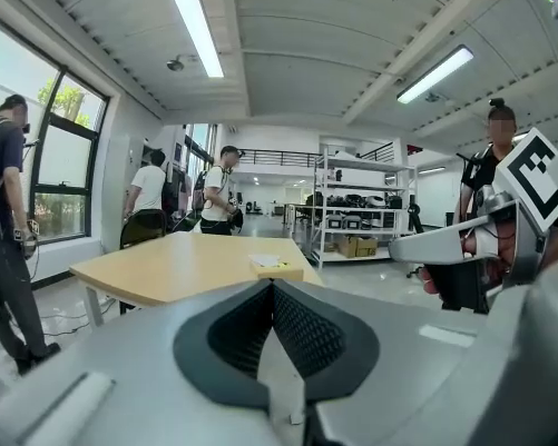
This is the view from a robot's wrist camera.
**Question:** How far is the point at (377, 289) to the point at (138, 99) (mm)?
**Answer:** 4470 millimeters

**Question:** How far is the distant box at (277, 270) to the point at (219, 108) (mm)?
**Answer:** 3240 millimeters

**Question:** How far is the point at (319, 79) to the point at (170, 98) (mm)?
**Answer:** 2529 millimeters

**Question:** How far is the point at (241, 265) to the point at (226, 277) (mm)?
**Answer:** 146 millimeters

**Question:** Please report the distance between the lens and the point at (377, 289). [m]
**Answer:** 1.990 meters

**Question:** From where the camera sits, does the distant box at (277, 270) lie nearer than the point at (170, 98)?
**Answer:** Yes

